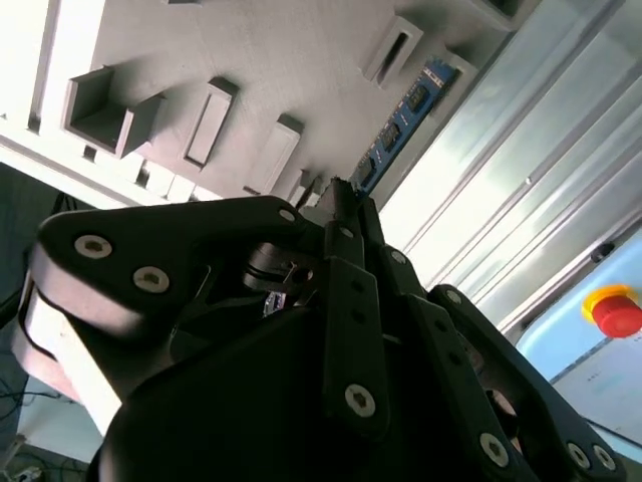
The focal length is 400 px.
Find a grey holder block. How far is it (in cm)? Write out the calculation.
Pixel: (219, 95)
Edges: (191, 161), (225, 80)
Span in the image = √((225 - 191)² + (161 - 80)²) = 88 px
Real span ≈ 5.6 cm
Distance = focal length × real span / span in the image = 400 × 5.6 / 88 = 25.5 cm
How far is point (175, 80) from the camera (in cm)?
24.7
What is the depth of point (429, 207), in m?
0.288
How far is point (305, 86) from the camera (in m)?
0.244
